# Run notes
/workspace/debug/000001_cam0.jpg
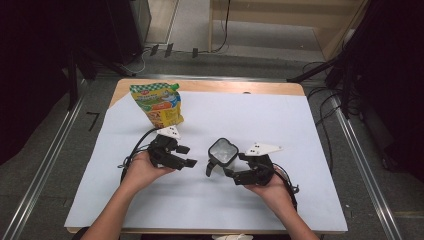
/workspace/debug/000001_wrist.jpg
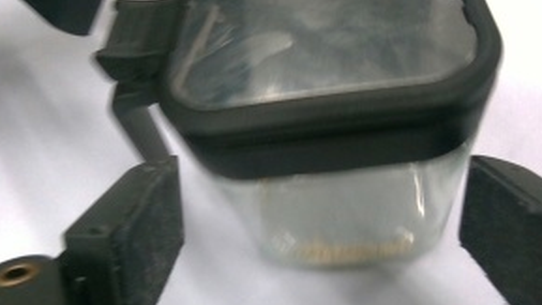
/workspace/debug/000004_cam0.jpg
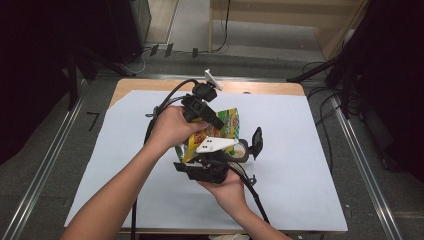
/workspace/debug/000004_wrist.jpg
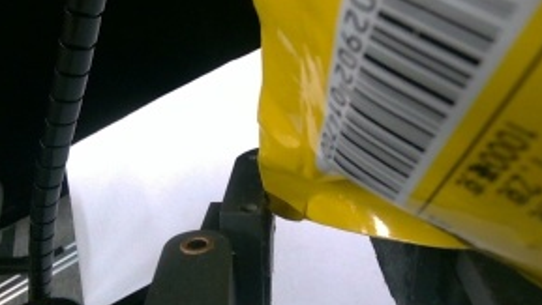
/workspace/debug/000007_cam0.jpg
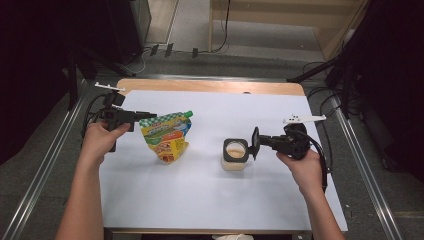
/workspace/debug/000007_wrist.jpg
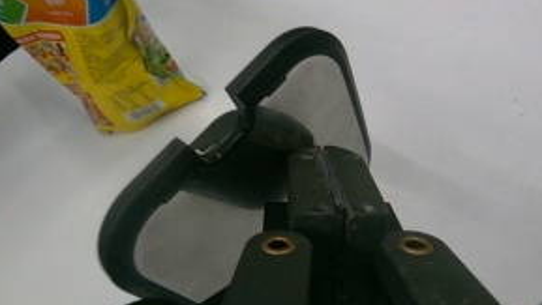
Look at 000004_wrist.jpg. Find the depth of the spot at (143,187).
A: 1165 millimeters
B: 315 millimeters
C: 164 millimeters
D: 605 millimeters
B
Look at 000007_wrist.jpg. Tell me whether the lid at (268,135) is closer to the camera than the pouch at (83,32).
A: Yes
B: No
A
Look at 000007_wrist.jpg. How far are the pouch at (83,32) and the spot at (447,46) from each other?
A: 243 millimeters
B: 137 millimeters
A
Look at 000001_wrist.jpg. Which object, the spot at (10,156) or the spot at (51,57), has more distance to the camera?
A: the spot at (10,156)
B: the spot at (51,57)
B
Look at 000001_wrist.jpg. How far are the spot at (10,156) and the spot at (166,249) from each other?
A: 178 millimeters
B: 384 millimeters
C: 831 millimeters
A
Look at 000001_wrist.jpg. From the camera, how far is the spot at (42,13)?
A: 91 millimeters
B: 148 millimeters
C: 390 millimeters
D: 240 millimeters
B
